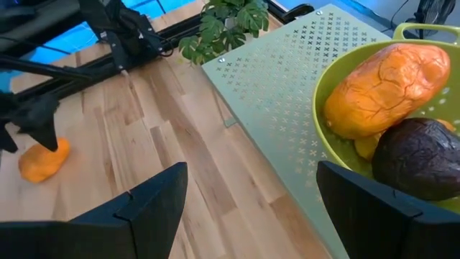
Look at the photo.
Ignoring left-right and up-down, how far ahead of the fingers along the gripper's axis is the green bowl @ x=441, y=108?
10.4 cm.
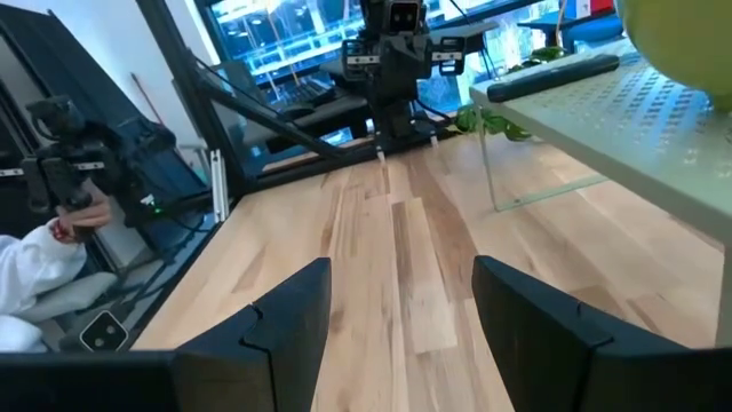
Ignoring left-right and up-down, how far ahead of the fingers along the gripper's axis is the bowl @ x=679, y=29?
7.4 cm.
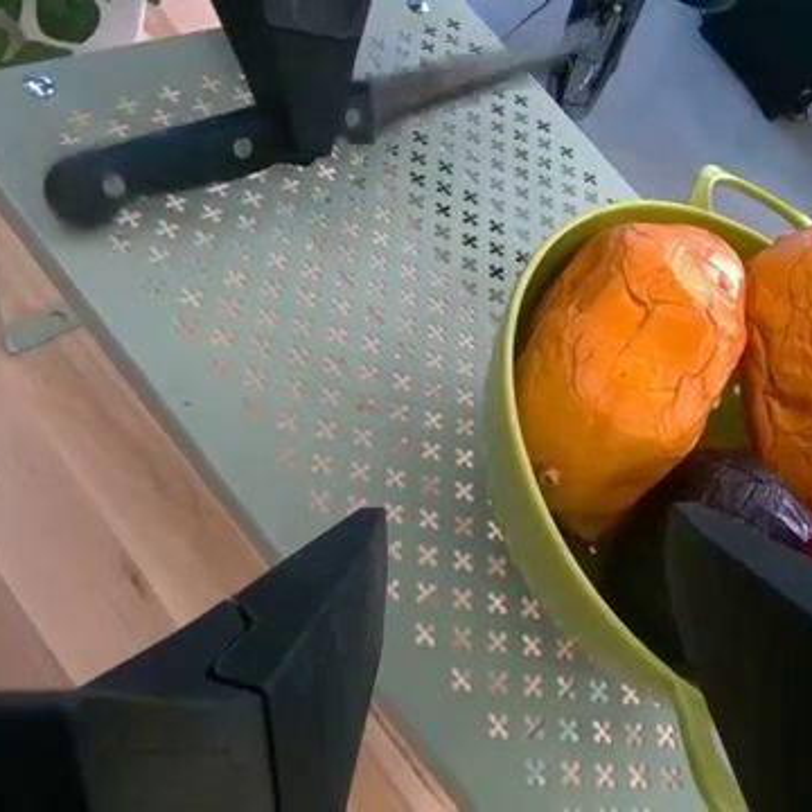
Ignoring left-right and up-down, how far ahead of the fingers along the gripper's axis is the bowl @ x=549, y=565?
4.3 cm.
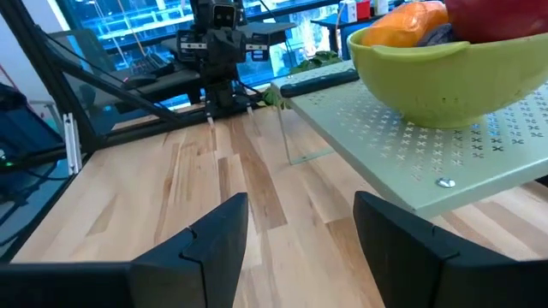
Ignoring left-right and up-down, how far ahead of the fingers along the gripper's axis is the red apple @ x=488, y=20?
7.9 cm.
